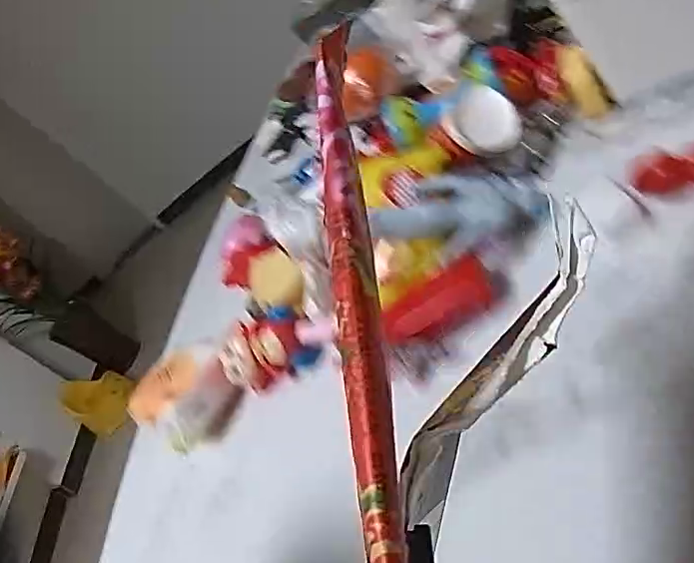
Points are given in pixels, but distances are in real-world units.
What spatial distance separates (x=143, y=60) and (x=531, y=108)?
3.295 metres

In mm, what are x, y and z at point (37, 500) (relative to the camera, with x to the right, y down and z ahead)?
(-1396, 893, 2342)

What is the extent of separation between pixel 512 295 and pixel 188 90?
339.3cm

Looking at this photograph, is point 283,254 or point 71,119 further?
point 71,119

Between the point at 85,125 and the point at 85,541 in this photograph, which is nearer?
the point at 85,541

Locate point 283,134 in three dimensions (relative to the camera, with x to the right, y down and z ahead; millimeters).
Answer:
(-92, -212, 858)

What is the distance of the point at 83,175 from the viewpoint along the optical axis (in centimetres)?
378.6

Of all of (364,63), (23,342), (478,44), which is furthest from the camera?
(23,342)

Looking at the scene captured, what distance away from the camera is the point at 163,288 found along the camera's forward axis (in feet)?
10.609

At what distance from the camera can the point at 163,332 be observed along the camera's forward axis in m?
2.819

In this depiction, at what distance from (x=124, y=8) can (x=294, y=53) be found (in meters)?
0.996

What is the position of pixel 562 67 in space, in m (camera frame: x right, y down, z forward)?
(0.151, -0.162, 0.411)

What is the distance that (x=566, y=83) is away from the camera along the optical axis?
0.410 m

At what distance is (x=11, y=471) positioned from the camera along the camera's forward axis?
2274 mm

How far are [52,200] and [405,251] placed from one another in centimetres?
412.9

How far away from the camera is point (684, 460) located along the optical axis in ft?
0.722

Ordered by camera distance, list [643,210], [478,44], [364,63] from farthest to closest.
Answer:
[364,63], [478,44], [643,210]

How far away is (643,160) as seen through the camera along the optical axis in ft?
1.061

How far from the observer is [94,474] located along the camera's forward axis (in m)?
2.445

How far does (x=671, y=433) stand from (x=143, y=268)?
3.882 meters

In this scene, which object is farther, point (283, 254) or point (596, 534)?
point (283, 254)

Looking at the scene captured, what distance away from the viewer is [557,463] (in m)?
0.263

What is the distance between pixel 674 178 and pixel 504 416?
0.550ft
